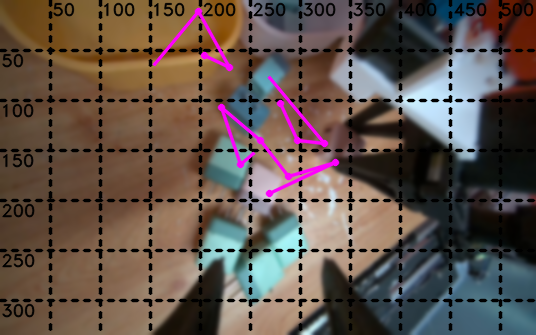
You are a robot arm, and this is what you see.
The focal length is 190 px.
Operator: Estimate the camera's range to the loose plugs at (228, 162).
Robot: That's 0.197 meters.
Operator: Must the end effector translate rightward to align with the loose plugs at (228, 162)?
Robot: No.
